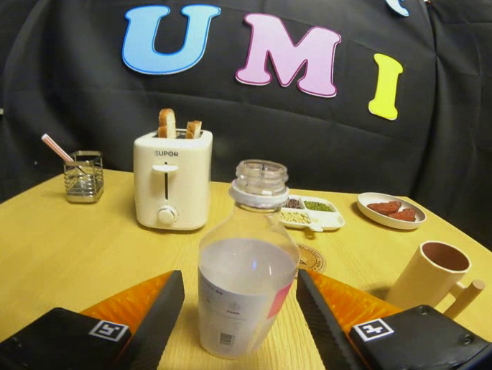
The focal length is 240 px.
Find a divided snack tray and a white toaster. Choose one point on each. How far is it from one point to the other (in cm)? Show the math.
Divided snack tray: at (312, 211), depth ≈ 49.6 cm
White toaster: at (172, 180), depth ≈ 33.2 cm
Difference in the image plane ≈ 26.5 cm
Depth difference = 49.6 - 33.2 = 16.4 cm
Total distance = √(difference in the image plane² + depth difference²) = √(26.5² + 16.4²) = 31.2 cm
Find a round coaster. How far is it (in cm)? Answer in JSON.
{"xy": [312, 259], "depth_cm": 33.6}
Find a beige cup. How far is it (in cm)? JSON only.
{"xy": [432, 274], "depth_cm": 16.4}
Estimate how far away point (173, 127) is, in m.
0.426
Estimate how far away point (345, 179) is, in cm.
84.2
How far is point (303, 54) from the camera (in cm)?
67.3
